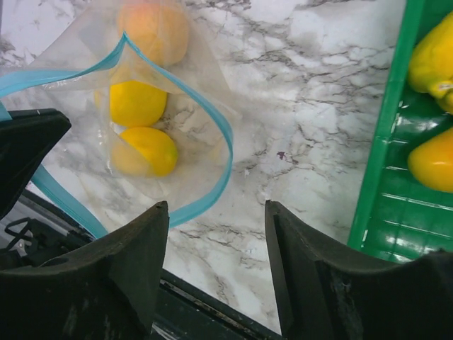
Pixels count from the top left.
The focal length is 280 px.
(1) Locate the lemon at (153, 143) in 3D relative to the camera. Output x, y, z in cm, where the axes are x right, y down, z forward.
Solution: [-8.5, -3.2, 31.2]
